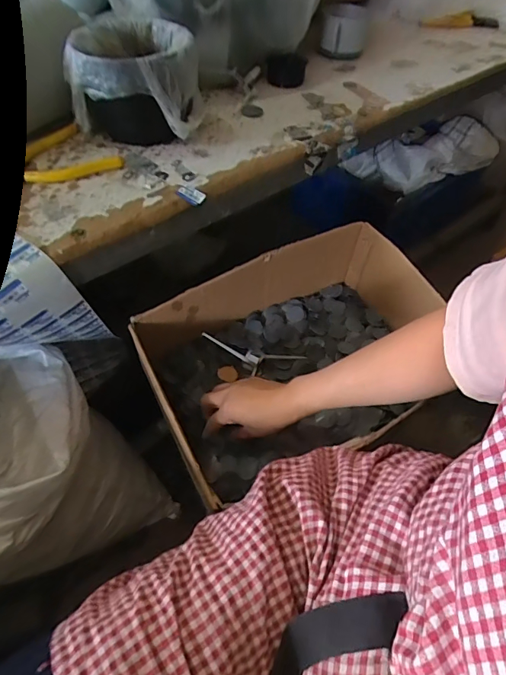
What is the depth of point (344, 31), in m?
0.751
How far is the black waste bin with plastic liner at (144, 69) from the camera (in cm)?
57.3
